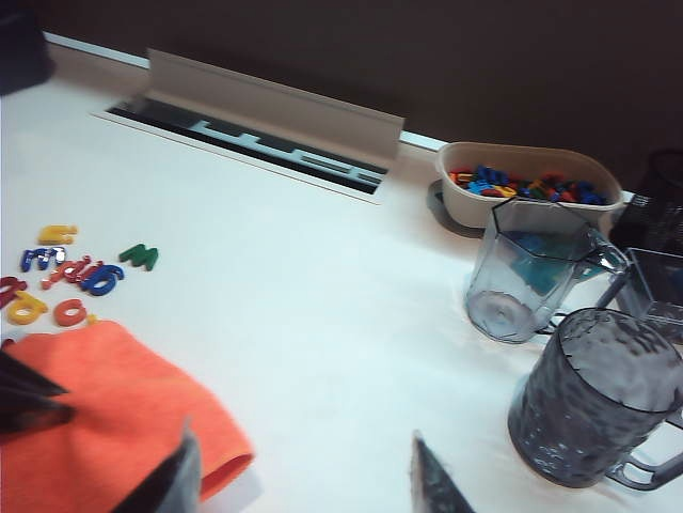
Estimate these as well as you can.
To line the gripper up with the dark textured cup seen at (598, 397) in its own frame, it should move 14.4 cm to the right and 12.5 cm down.
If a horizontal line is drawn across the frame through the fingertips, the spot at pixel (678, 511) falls below it.
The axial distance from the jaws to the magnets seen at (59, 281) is 27.1 cm.
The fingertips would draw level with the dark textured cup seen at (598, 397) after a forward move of 12.9 cm.
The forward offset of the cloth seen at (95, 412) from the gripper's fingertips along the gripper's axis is 10.5 cm.
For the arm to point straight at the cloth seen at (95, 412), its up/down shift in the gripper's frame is 11.6 cm down.
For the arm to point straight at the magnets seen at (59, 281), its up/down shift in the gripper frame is 15.2 cm down.
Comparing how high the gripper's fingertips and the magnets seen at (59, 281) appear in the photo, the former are lower.
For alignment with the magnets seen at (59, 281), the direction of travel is left.
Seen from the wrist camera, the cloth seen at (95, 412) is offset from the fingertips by 12.2 cm to the left.
